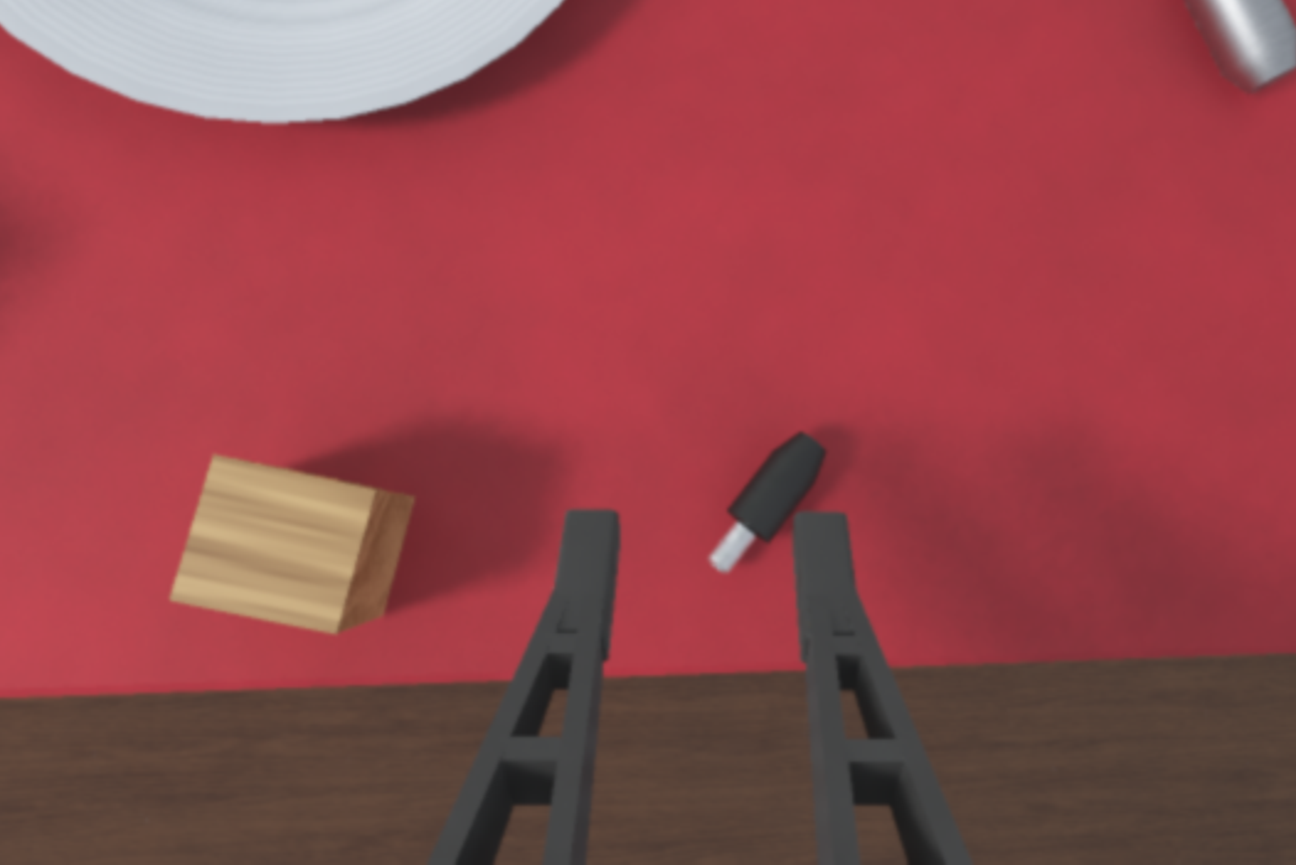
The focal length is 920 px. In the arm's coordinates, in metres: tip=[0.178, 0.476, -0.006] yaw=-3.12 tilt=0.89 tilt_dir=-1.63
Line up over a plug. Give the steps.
Plug: pixel (769, 496)
Spot straight below the gripper: (679, 526)
Offset right in the image: about 0.018 m
Offset up in the image: about 0.007 m
Image right, in the arm's axes = (cos(yaw), sin(yaw)) = (cos(-3.12), sin(-3.12)) = (-1.000, -0.022)
Image up, in the arm's axes = (-sin(yaw), cos(yaw)) = (0.022, -1.000)
Move = offset right * image right + offset up * image up = 0.018 * (-1.000, -0.022) + 0.007 * (0.022, -1.000) = (-0.018, -0.007) m
Target = tip + move = (0.178, 0.476) + (-0.018, -0.007) = (0.160, 0.469) m
Length of the move = sqrt((-0.018)^2 + (-0.007)^2) = 0.019 m
Lined up before the move (within 0.02 m)? 0.019 < 0.02, so yes
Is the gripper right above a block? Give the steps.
Block: pixel (291, 545)
Spot straight below the gripper: (679, 526)
Offset right in the image: about -0.069 m
Offset up in the image: about -0.005 m
Image right, in the arm's axes = (cos(yaw), sin(yaw)) = (cos(-3.12), sin(-3.12)) = (-1.000, -0.022)
Image up, in the arm's axes = (-sin(yaw), cos(yaw)) = (0.022, -1.000)
Move = offset right * image right + offset up * image up = -0.069 * (-1.000, -0.022) + (-0.005) * (0.022, -1.000) = (0.069, 0.007) m
Target = tip + move = (0.178, 0.476) + (0.069, 0.007) = (0.247, 0.483) m
Length of the move = sqrt(0.069^2 + 0.007^2) = 0.069 m
Lined up (within 0.02 m)? 0.069 >= 0.02, so no
